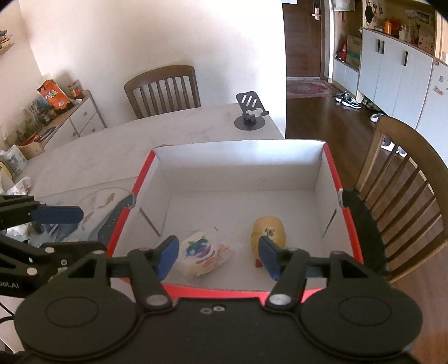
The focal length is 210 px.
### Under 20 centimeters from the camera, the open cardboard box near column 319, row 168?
No

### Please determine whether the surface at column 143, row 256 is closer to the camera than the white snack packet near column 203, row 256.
Yes

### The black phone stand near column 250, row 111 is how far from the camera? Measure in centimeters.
Around 47.7 centimeters

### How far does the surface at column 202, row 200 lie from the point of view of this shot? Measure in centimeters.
Around 38.1 centimeters

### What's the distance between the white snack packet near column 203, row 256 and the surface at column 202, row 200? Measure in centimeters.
Around 13.8 centimeters

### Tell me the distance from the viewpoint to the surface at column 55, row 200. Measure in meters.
Around 0.463 meters

